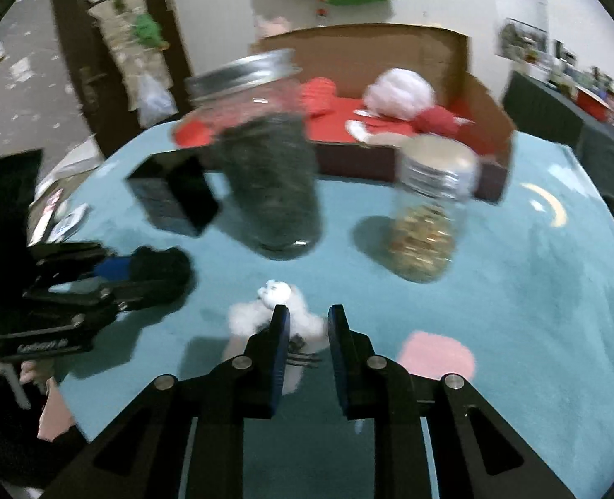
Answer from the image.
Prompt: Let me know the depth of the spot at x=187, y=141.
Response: 11.0 in

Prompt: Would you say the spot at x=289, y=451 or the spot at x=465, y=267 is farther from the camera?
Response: the spot at x=465, y=267

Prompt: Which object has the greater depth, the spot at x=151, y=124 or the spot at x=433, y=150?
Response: the spot at x=151, y=124

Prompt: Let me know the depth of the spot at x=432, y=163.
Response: 3.8 in

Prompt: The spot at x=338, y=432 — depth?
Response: 3.9 in

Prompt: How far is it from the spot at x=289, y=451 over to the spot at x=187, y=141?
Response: 13.0 in

